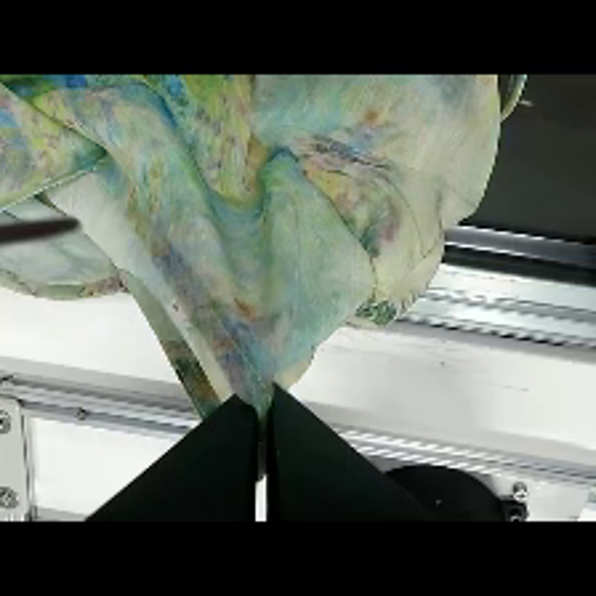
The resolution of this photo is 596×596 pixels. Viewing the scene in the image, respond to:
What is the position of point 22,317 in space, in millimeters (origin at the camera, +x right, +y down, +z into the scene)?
(-158, -8, 408)

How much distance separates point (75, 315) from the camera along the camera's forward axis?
0.398m

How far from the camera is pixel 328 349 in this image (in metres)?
0.384

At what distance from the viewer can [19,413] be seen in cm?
43.8

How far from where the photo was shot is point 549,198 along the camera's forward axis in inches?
12.60

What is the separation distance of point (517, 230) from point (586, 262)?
0.043 metres

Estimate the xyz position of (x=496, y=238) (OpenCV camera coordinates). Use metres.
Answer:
(0.130, -0.050, 0.333)

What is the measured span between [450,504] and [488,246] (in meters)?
0.180

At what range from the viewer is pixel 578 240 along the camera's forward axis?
1.082 ft

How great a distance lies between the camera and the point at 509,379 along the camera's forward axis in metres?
0.375

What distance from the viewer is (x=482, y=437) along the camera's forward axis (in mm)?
397

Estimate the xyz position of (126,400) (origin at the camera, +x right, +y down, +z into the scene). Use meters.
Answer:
(-0.091, 0.048, 0.419)

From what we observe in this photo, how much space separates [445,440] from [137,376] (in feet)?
0.688

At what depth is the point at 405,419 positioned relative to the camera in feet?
1.310

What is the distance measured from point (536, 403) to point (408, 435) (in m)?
0.081

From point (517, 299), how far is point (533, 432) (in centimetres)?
9.7

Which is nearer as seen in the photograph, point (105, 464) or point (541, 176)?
point (541, 176)

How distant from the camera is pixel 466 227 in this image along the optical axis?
13.13 inches

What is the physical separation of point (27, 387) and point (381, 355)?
24.6 centimetres
